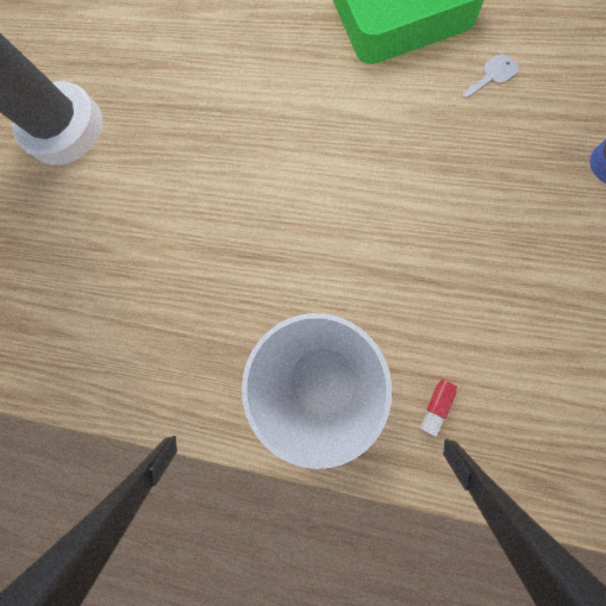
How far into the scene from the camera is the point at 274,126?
1.065 feet

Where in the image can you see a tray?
[404,4]

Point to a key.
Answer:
(495, 73)

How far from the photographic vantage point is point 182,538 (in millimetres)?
1097

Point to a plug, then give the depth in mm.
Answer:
(438, 406), 243 mm

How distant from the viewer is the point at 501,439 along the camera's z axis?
24.4cm

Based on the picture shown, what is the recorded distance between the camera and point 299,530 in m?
1.060

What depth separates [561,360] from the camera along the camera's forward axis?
251mm

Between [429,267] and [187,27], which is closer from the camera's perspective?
[429,267]

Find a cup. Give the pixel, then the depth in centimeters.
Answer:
(317, 391), 26.4 centimeters

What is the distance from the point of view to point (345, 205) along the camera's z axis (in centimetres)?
29.8

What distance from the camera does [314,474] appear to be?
25.5cm

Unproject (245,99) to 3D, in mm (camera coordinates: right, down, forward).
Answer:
(-61, -217, 335)

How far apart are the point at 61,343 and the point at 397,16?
476mm

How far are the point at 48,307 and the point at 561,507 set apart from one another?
0.475 m

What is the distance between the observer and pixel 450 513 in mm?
238

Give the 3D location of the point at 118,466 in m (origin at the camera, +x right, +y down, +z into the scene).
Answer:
(-0.688, 0.606, 1.172)

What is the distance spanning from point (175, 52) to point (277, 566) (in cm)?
135.2

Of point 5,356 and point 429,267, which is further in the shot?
point 5,356

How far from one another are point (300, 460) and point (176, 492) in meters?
1.215

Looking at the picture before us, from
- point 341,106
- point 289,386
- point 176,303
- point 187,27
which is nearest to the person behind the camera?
point 289,386
